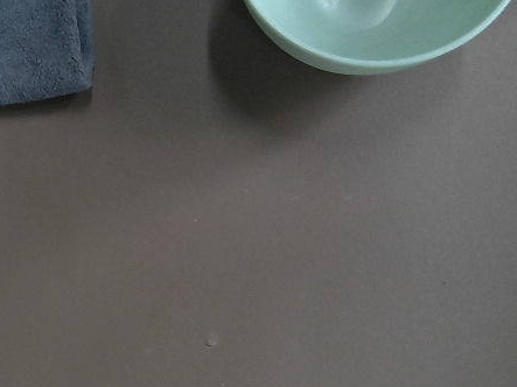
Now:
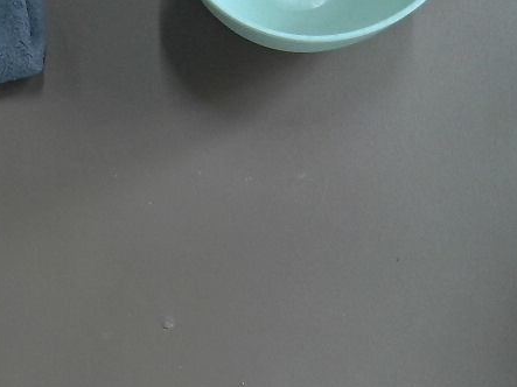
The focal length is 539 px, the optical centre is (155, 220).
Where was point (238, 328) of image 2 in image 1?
[282, 347]
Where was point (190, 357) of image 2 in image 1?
[233, 375]
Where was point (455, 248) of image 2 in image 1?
[503, 274]
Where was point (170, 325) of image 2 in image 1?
[214, 343]
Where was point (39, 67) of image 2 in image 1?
[88, 82]
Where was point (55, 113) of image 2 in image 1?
[102, 129]
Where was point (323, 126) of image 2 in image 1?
[372, 148]
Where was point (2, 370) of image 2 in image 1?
[45, 382]
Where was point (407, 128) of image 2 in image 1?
[456, 152]
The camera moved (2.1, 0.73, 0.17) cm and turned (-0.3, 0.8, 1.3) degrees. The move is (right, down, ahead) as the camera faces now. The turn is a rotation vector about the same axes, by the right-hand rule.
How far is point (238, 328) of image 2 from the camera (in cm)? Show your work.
Match in image 1: (282, 347)
Lens distortion: small
Without the rotation = (282, 347) rotated by (0.3, -0.8, -1.3) degrees = (277, 341)
Disparity in x = 277 - 238 = 39 px
Pixels from centre = 277 - 155 = 122 px
Depth = (focal length * move right - pixels from centre * move ahead) / disparity = (539 * 2.1 - 122 * 0.17) / 39 = (1131.9 - 20.74) / 39 = 1111.16 / 39 = 28.5 cm
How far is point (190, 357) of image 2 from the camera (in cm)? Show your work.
Match in image 1: (233, 375)
Lens distortion: small
Without the rotation = (233, 375) rotated by (0.3, -0.8, -1.3) degrees = (229, 370)
Disparity in x = 229 - 190 = 39 px
Pixels from centre = 229 - 155 = 74 px
Depth = (focal length * move right - pixels from centre * move ahead) / disparity = (539 * 2.1 - 74 * 0.17) / 39 = (1131.9 - 12.58) / 39 = 1119.32 / 39 = 28.7 cm
